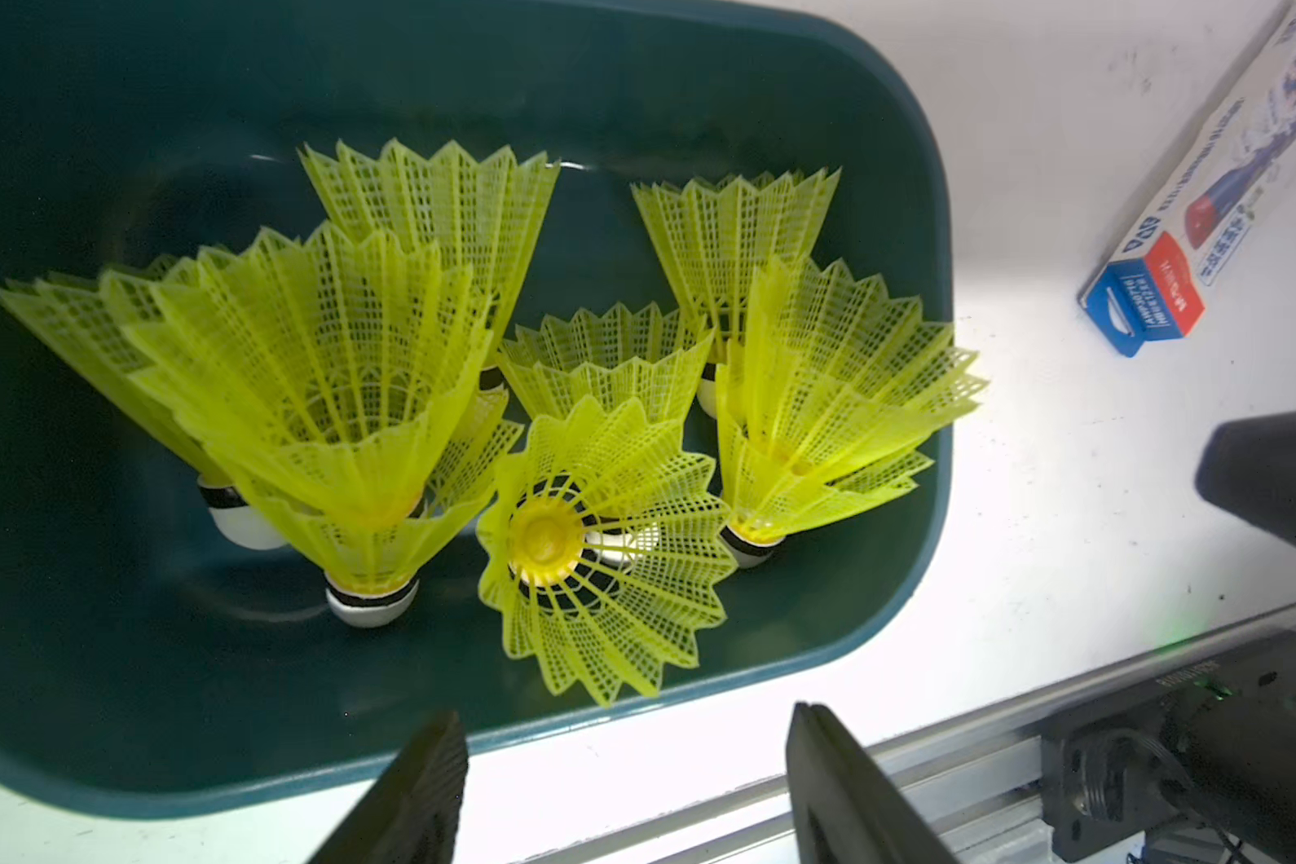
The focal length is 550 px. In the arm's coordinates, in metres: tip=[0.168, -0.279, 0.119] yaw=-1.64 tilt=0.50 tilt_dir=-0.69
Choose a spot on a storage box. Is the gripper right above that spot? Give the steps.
Storage box: at (912, 196)
Spot straight below the gripper: (575, 612)
Offset right in the image ≈ 0.098 m
Offset up in the image ≈ 0.106 m
Image right, in the arm's axes = (cos(yaw), sin(yaw)) = (cos(-1.64), sin(-1.64)) = (-0.069, -0.998)
Image up, in the arm's axes = (-sin(yaw), cos(yaw)) = (0.998, -0.069)
Move = offset right · image right + offset up · image up = 0.098 · (-0.069, -0.998) + 0.106 · (0.998, -0.069) = (0.099, -0.105) m
Target = tip + move = (0.168, -0.279) + (0.099, -0.105) = (0.267, -0.384) m
Distance to move = √(0.099² + (-0.105)²) = 0.144 m
Lined up (within 0.02 m)? 0.144 ≥ 0.02, so no
